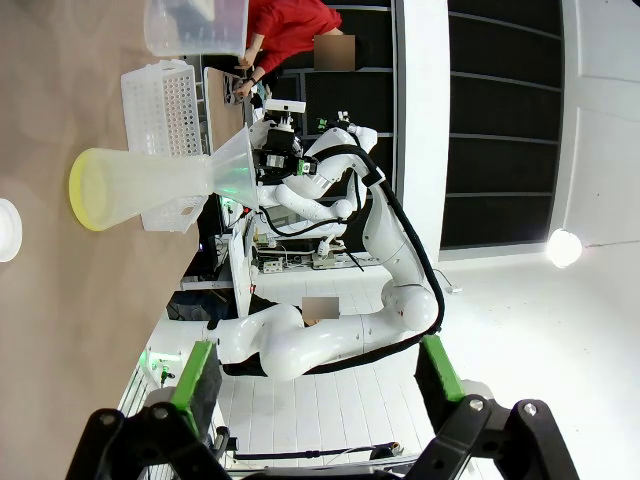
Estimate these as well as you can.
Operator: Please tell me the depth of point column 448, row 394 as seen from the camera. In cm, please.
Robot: It's about 10.3 centimeters away.
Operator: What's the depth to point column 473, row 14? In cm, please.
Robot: The depth is 365.3 centimeters.
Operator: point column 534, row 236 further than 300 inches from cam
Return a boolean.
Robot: False
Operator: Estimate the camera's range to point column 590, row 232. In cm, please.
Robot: 395.5 centimeters from the camera.
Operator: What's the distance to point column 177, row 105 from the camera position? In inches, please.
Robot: Looks like 25.0 inches.
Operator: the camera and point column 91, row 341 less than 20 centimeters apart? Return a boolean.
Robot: False
